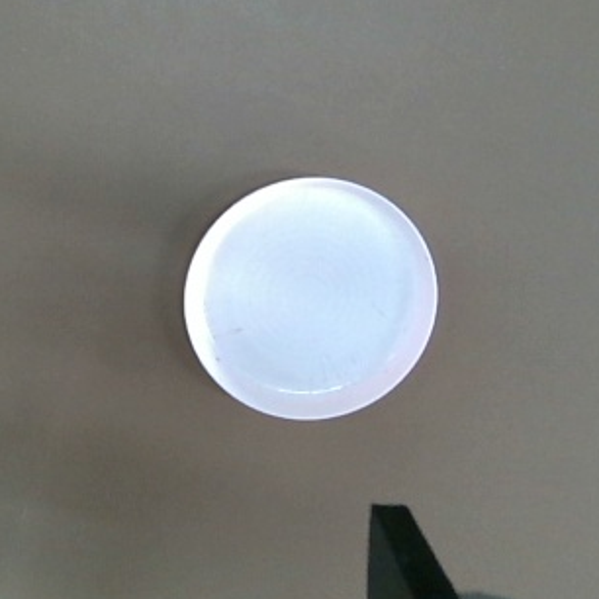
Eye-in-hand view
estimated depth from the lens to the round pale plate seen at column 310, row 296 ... 57 cm
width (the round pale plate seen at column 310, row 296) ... 18 cm
